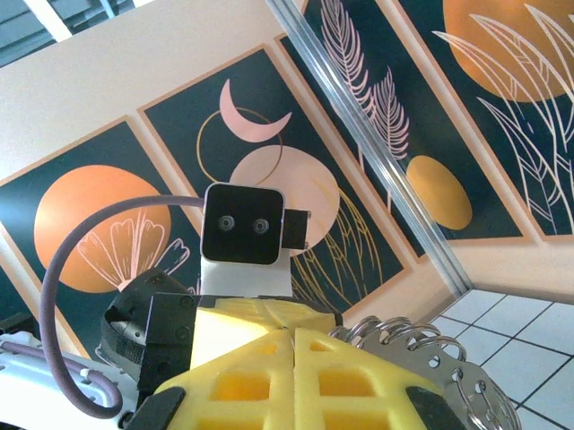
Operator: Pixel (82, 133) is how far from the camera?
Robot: Relative to the camera, pixel (82, 133) sits at a depth of 72.6 cm.
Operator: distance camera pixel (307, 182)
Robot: The camera is separated from pixel (307, 182) by 80.5 cm.
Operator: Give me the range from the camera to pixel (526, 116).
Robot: Relative to the camera, pixel (526, 116) sits at a depth of 47.3 cm.
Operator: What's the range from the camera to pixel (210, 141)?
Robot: From the viewpoint of this photo, pixel (210, 141) is 77.5 cm away.
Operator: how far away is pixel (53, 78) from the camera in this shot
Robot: The distance between the camera and pixel (53, 78) comes out to 72.1 cm.
